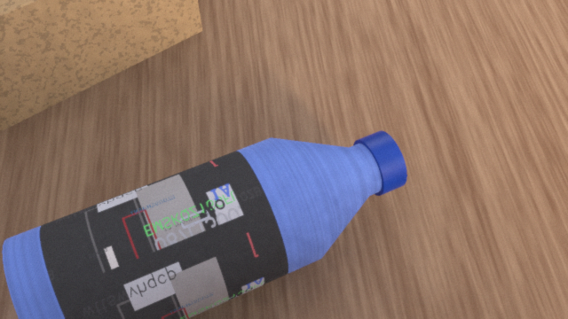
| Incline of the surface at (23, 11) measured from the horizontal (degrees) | 89° |
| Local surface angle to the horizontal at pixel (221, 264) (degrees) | 54° |
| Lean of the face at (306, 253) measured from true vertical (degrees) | 8° |
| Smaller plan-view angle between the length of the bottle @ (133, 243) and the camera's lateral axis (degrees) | 25° |
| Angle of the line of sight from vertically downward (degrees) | 35° |
